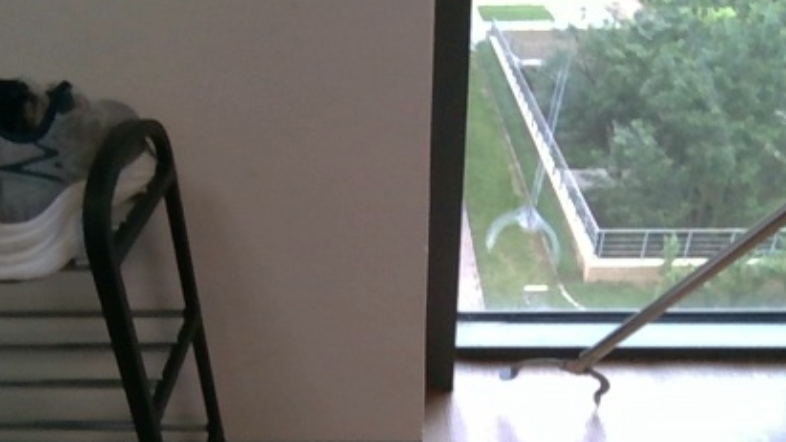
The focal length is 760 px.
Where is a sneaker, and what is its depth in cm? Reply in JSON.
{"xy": [21, 152], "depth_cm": 50.7}
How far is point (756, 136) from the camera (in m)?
1.097
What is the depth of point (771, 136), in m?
1.096
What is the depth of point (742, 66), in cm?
104.0
